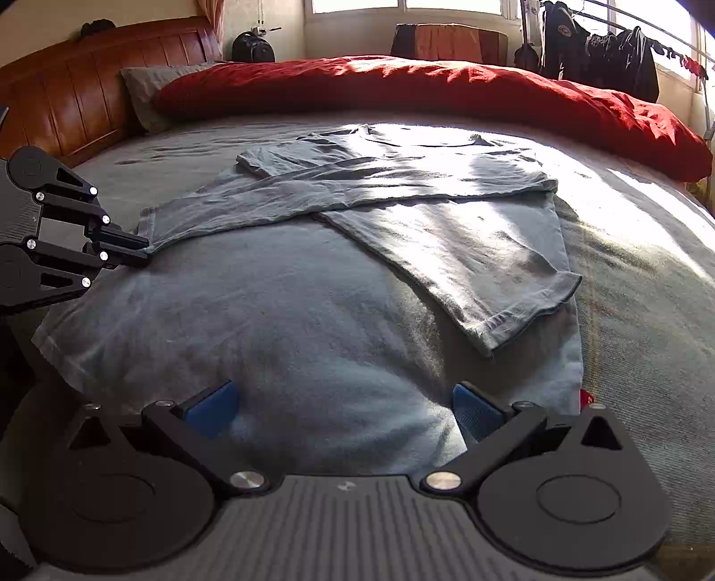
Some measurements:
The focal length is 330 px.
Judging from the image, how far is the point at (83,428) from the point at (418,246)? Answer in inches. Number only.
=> 7.9
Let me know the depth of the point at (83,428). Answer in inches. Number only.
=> 2.4
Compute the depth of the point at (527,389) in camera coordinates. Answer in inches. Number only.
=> 5.4
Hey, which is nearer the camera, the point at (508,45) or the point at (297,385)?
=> point at (297,385)
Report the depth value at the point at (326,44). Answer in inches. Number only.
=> 81.6
